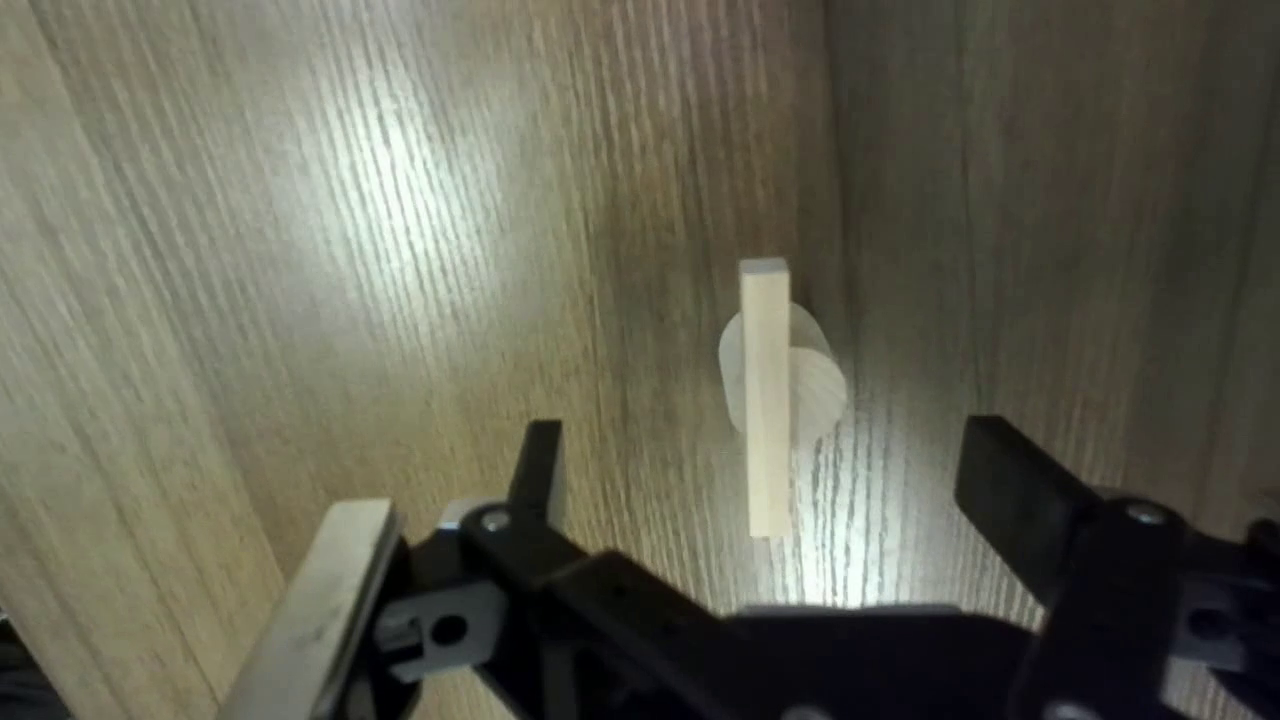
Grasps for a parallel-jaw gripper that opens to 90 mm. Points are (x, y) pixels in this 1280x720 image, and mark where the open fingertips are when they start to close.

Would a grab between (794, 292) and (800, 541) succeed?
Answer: No

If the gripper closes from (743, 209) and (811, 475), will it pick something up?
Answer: Yes

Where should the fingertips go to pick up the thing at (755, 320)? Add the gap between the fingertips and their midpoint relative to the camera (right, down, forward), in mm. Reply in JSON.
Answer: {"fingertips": [[691, 365], [874, 354]], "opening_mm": 50, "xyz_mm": [39, -1, 203]}

